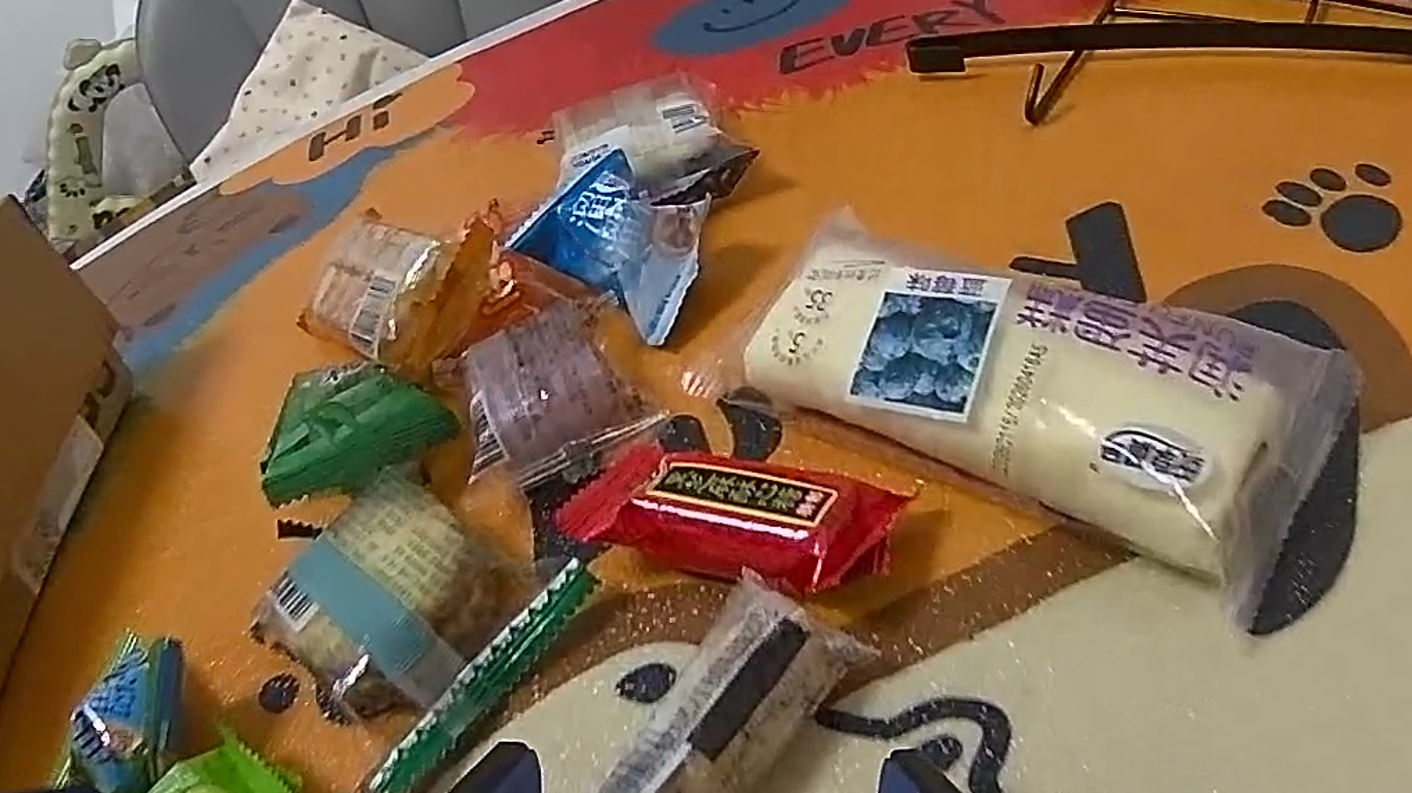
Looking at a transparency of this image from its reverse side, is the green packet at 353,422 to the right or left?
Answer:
right
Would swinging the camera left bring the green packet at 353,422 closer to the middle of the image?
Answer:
yes
